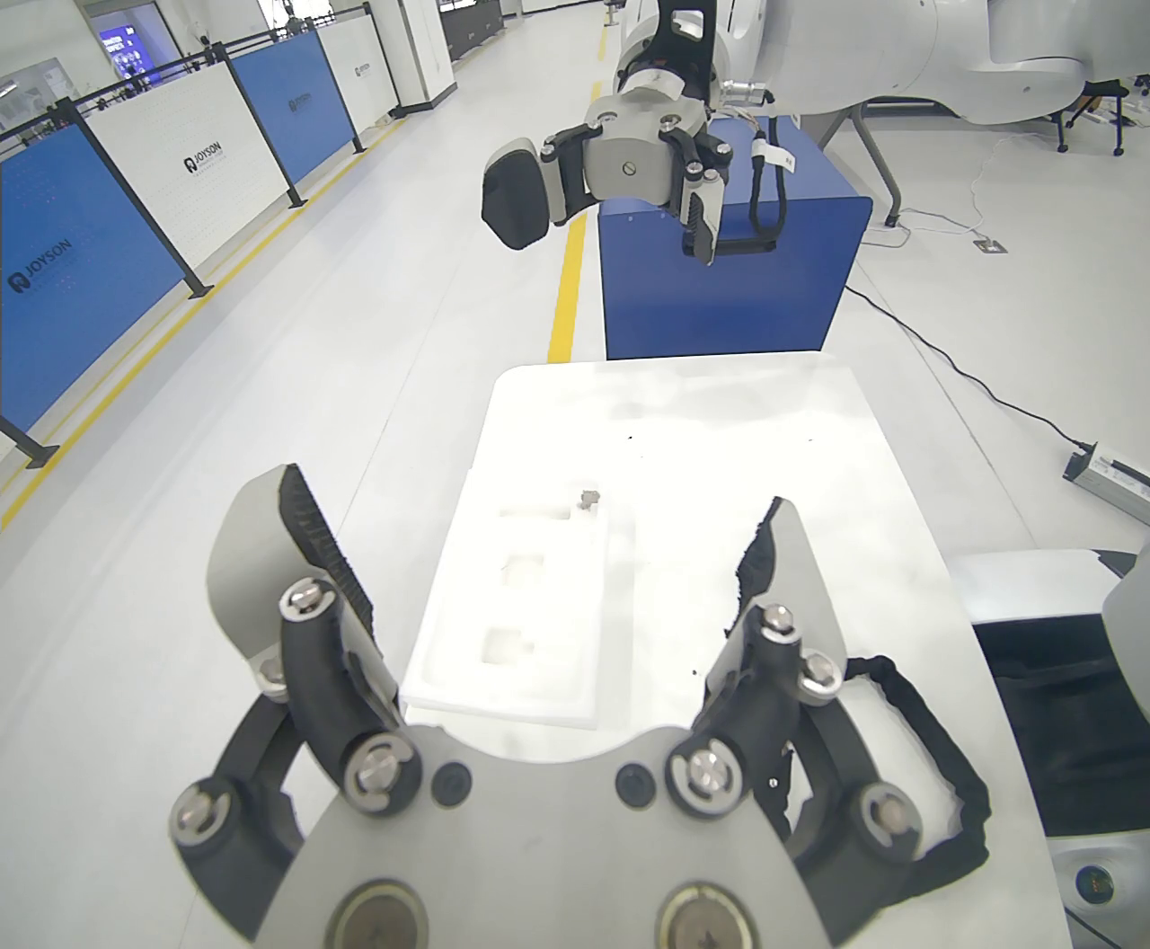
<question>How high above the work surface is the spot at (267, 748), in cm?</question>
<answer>40.6</answer>
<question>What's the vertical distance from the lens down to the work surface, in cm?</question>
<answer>48.4</answer>
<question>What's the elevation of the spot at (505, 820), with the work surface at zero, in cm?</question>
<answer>41.5</answer>
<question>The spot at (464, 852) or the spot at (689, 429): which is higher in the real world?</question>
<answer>spot at (464, 852)</answer>
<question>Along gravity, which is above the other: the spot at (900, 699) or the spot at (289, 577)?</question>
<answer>spot at (289, 577)</answer>
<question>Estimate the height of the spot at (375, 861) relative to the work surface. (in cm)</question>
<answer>41.8</answer>
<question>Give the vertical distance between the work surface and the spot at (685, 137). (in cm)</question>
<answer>41.4</answer>
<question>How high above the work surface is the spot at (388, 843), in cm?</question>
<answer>41.7</answer>
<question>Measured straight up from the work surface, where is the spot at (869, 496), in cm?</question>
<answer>0.0</answer>
